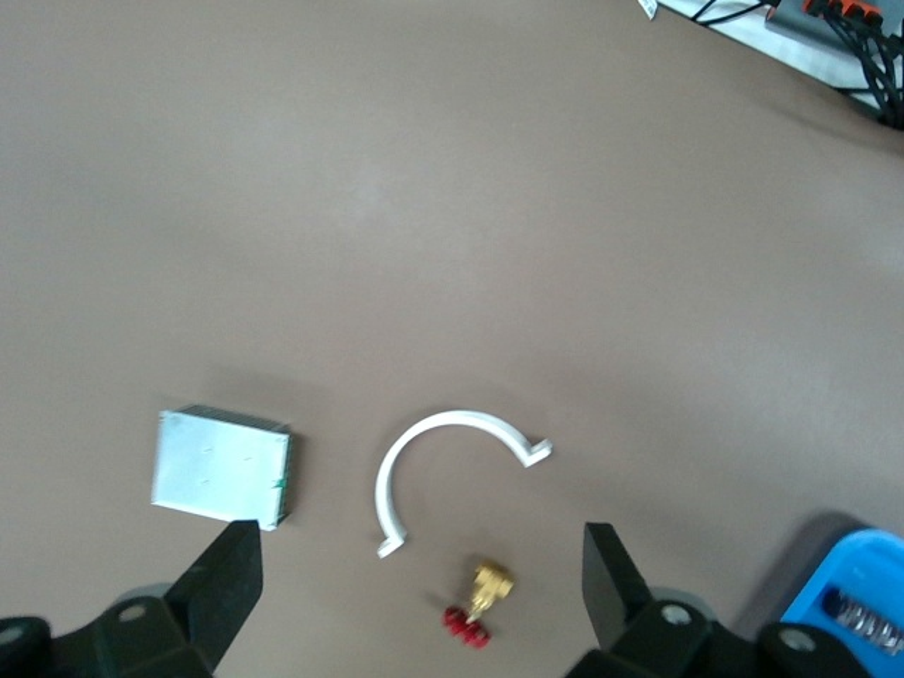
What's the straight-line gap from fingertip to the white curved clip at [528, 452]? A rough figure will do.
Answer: Around 37 cm, I'd say.
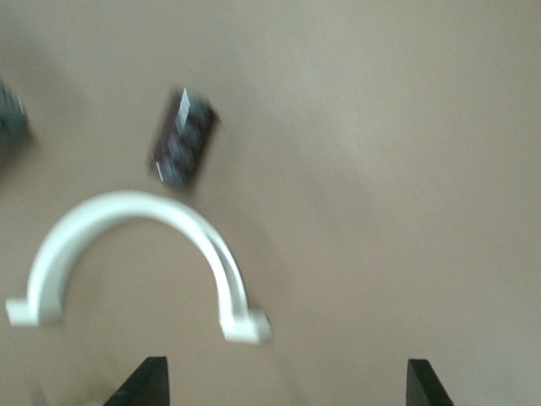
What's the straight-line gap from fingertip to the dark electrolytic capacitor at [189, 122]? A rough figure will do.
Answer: Around 19 cm, I'd say.
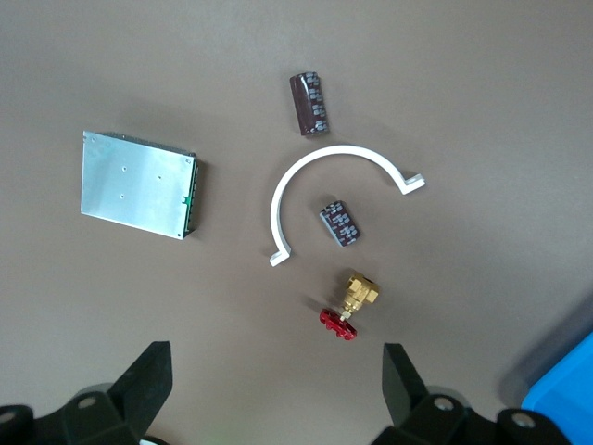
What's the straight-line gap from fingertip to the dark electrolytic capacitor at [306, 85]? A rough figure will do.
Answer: Around 29 cm, I'd say.
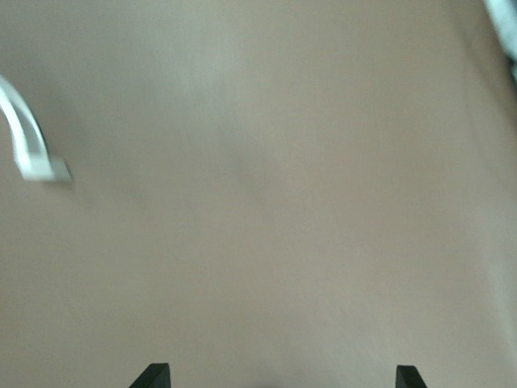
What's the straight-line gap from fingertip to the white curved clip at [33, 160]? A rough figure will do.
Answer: Around 27 cm, I'd say.
